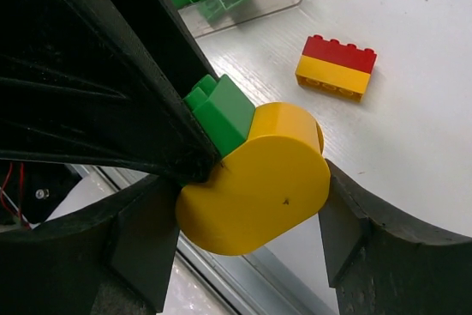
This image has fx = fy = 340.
First claim: the yellow brick near (331, 78) is closer to the camera than the green brick near (223, 109). Second claim: the green brick near (223, 109) is closer to the camera than the yellow brick near (331, 78). Which should be accepted, the second claim or the first claim? Format: JSON
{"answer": "the second claim"}
If this photo were cropped to just its right half, would most of the yellow brick near (331, 78) survive the crop? Format: JSON
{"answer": "yes"}
Which fits the blank to make this true, closer to or farther from: 'the yellow brick near (331, 78) is ___ the camera than the green brick near (223, 109)'? Format: JSON
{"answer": "farther from"}
Assuming the lens faces north, is the yellow brick near (331, 78) west or east of the green brick near (223, 109)? Format: JSON
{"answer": "east"}
